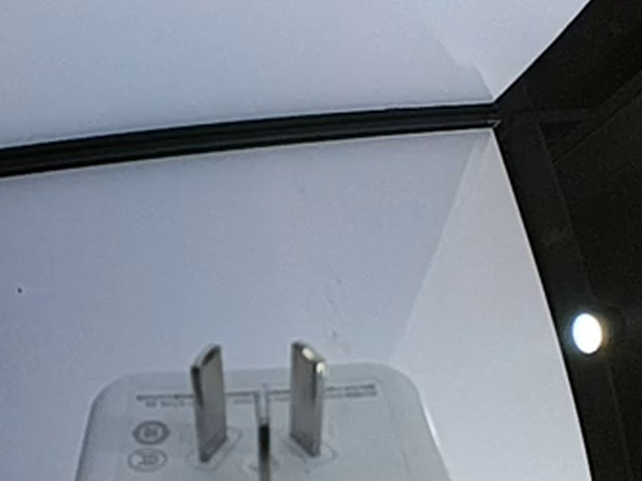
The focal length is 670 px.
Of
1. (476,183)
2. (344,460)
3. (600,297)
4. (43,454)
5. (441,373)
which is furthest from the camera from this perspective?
(600,297)

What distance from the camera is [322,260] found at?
876mm

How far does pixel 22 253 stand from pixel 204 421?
0.776 m

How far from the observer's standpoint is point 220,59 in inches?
28.90

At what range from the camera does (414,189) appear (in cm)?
94.9

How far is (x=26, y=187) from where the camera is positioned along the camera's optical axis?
0.811 metres

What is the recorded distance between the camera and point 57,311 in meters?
0.769

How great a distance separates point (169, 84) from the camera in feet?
2.485

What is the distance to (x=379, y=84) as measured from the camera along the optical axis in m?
0.882

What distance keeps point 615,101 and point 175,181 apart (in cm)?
243.6

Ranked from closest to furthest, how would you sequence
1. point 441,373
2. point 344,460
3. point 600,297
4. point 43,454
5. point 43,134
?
point 344,460 < point 43,454 < point 43,134 < point 441,373 < point 600,297

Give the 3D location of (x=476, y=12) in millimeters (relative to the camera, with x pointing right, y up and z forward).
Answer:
(190, 272, 757)

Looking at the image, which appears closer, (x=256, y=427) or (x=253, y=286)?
(x=256, y=427)

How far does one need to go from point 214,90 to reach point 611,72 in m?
2.723

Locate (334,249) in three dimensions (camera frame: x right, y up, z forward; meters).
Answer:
(0.018, -0.012, 0.887)

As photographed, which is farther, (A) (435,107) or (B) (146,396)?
(A) (435,107)

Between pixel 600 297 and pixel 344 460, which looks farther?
pixel 600 297

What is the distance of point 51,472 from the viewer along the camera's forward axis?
27.65 inches

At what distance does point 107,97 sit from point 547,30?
0.577 m

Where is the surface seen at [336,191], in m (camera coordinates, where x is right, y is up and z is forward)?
(0.021, 0.068, 0.918)

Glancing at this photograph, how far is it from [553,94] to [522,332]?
2.535 meters

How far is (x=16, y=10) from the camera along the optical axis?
21.87 inches

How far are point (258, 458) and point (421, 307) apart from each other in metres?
0.812
